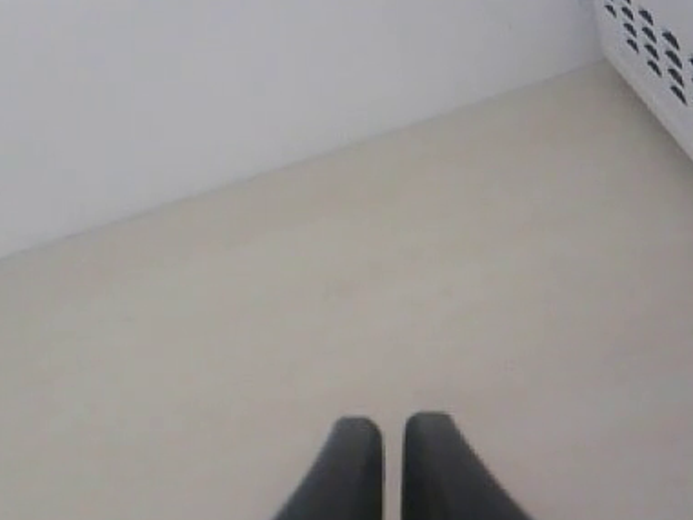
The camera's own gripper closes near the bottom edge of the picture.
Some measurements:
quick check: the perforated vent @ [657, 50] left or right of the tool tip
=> right
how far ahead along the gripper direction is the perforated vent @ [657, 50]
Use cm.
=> 35.5
